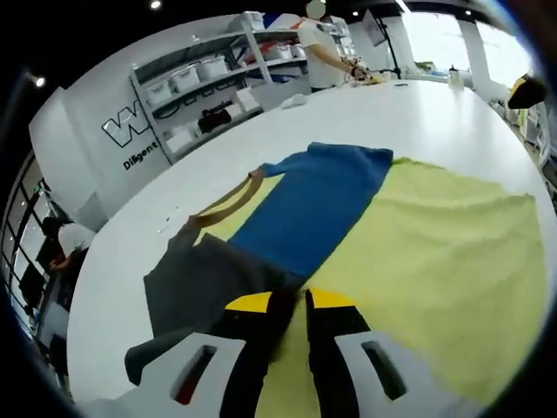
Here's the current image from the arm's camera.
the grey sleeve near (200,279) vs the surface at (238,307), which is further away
The grey sleeve near (200,279)
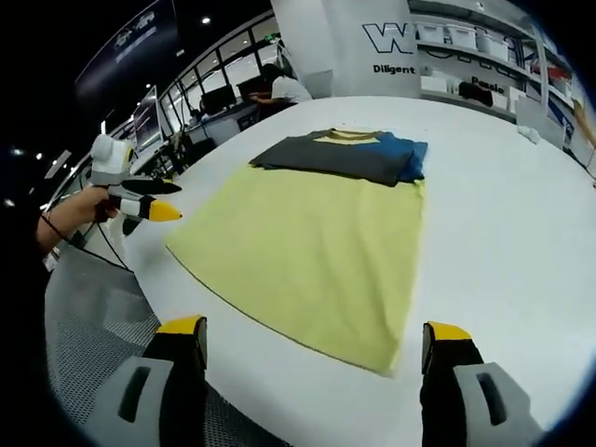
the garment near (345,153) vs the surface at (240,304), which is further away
The garment near (345,153)
